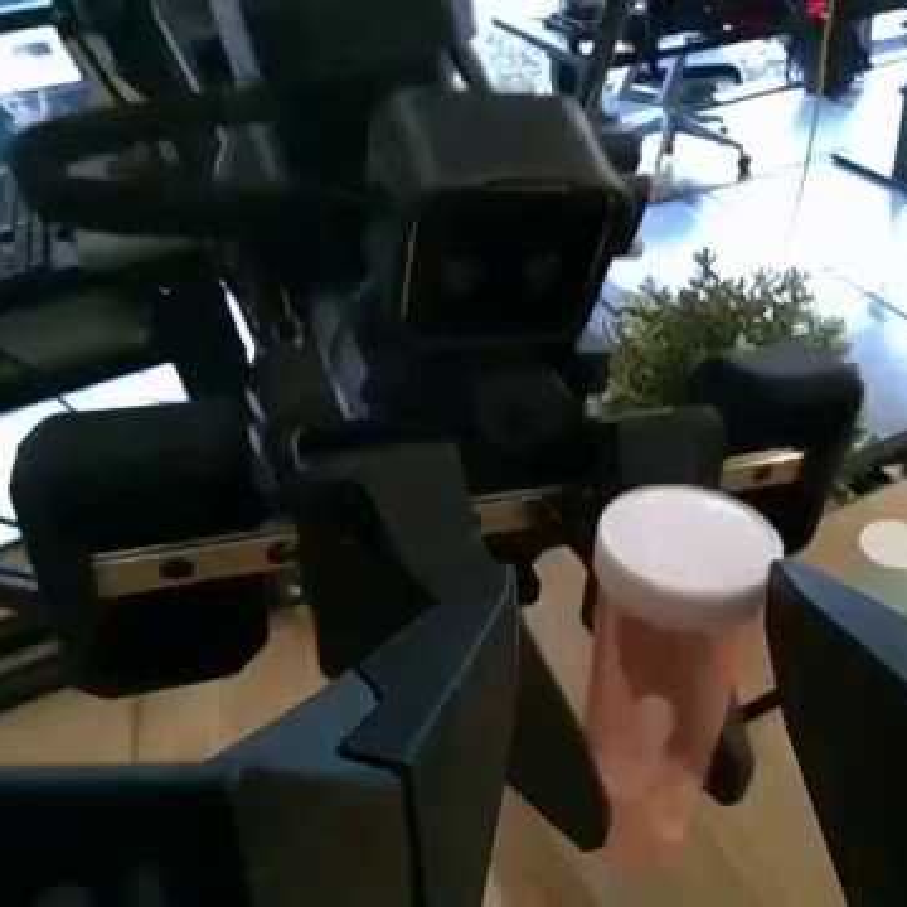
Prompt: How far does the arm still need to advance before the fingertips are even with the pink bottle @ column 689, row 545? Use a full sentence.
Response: Along where the gripper points, the separation between its tips and the pink bottle @ column 689, row 545 is 1.3 centimetres.

